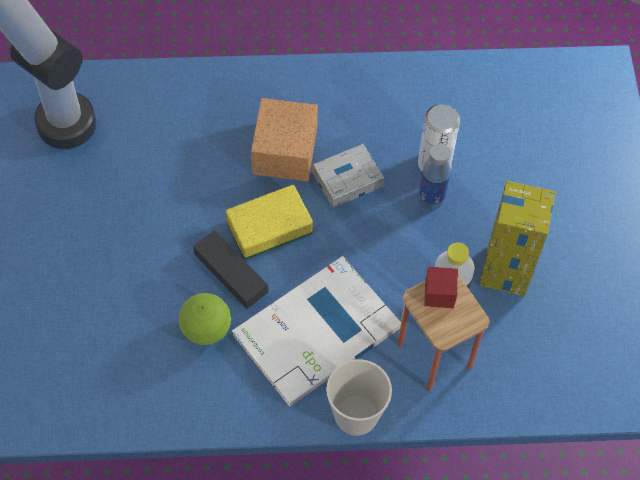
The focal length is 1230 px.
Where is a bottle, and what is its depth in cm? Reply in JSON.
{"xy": [435, 177], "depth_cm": 184.2}
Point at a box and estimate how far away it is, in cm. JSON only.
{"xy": [348, 175], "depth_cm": 191.8}
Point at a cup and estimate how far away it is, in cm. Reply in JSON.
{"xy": [358, 395], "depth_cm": 176.8}
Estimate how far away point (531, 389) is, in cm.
178.1
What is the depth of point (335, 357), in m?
1.784
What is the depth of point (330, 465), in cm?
238.8
